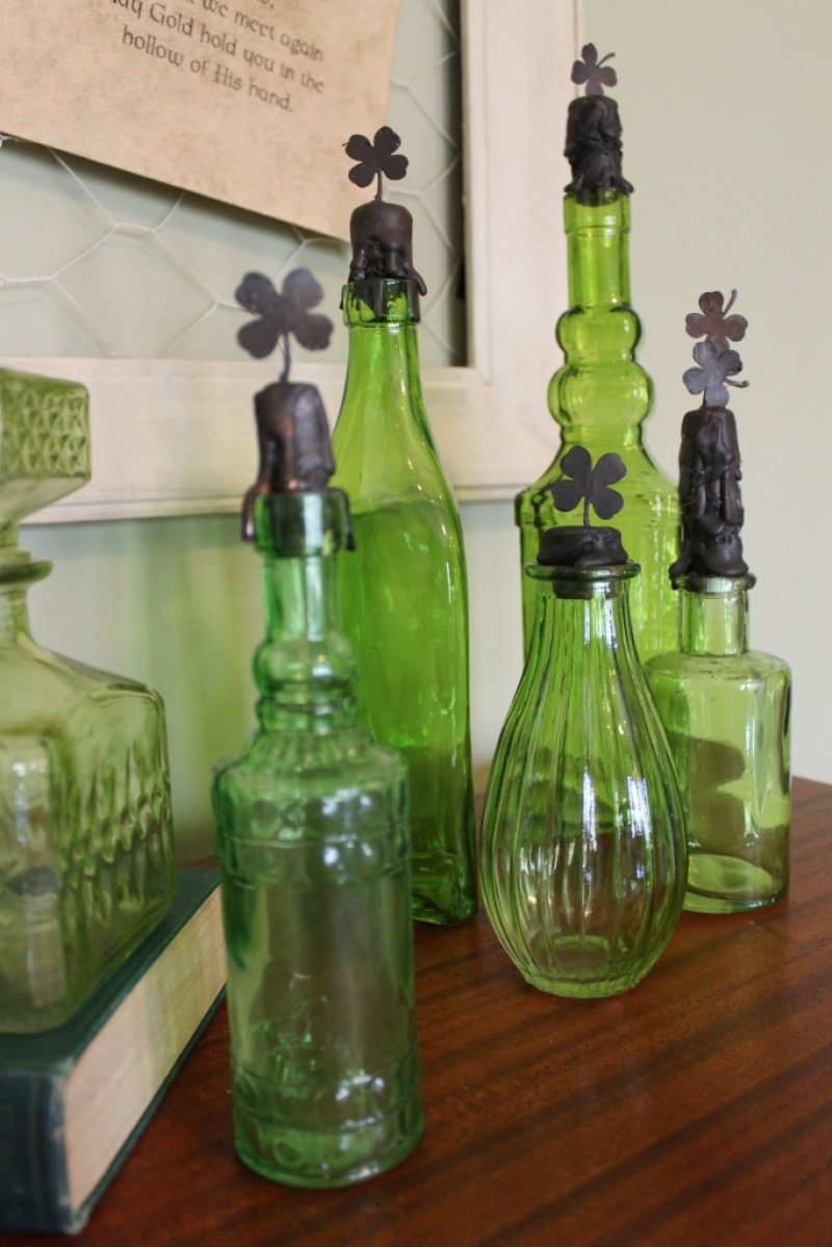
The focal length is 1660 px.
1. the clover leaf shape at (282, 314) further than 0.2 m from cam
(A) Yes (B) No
A
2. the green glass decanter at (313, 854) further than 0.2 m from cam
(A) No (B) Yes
B
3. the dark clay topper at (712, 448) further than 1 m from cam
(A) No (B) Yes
A
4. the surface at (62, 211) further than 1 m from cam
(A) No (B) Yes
A
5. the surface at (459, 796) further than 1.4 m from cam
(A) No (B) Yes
A
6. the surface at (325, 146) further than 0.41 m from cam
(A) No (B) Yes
B
